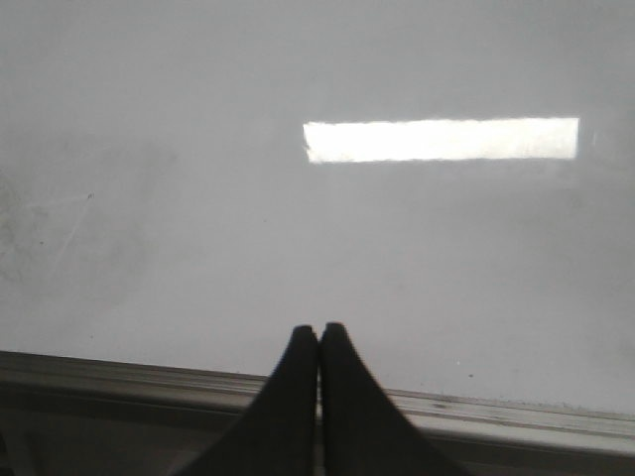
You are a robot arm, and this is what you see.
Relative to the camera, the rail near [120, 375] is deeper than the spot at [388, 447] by 215 millimetres.
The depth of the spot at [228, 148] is 322 millimetres.
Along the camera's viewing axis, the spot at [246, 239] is 300 millimetres out.
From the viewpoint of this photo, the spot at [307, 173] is 308 millimetres away.
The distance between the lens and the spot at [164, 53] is 354 millimetres.
